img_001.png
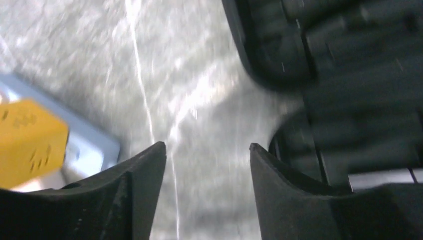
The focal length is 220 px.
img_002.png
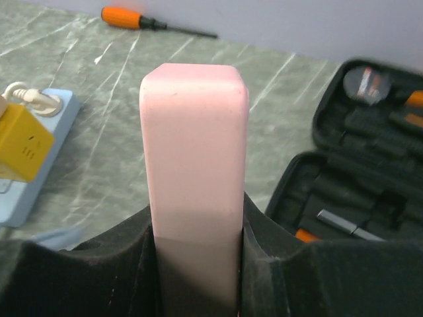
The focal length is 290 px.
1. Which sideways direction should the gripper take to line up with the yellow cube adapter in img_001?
Left.
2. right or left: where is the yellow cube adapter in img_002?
Left.
